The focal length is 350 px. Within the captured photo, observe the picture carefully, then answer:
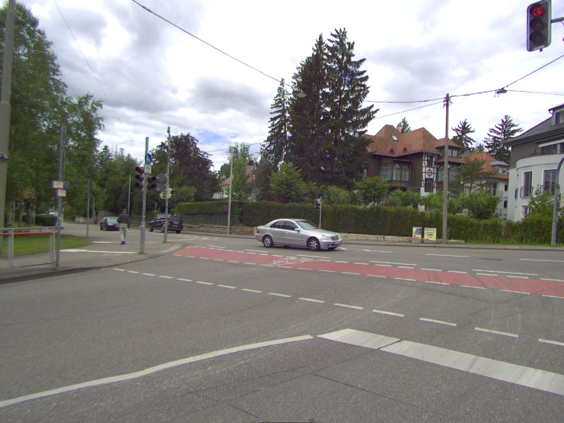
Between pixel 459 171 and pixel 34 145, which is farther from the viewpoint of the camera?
pixel 459 171

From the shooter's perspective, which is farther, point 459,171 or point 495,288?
point 459,171

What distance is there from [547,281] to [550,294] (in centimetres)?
167

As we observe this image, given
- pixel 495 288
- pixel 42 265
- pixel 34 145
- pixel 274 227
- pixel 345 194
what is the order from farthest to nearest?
1. pixel 345 194
2. pixel 34 145
3. pixel 274 227
4. pixel 42 265
5. pixel 495 288

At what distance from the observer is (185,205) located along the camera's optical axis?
41.5m

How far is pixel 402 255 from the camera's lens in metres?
12.8

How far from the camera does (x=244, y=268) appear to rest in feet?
30.9

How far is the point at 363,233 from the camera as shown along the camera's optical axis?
27.5 meters

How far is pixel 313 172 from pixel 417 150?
19182mm

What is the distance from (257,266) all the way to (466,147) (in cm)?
8029

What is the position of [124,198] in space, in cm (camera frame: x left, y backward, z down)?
(2710, -5993, -211)

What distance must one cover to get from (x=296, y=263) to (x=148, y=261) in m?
4.57

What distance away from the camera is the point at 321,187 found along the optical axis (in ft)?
136

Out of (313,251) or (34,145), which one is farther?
(34,145)

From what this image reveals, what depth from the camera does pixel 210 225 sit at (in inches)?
1467

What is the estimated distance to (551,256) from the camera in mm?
12981

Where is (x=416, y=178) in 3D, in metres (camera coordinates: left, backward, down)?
(-19.80, -50.98, -4.67)

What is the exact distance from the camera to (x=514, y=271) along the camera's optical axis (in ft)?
29.8

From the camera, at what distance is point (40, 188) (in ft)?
58.0

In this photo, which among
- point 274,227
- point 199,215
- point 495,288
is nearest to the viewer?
point 495,288

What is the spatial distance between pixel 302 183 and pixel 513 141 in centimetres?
2392

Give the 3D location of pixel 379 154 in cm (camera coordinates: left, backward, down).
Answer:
(-1529, -5443, -858)

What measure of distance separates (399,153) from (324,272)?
1949 inches
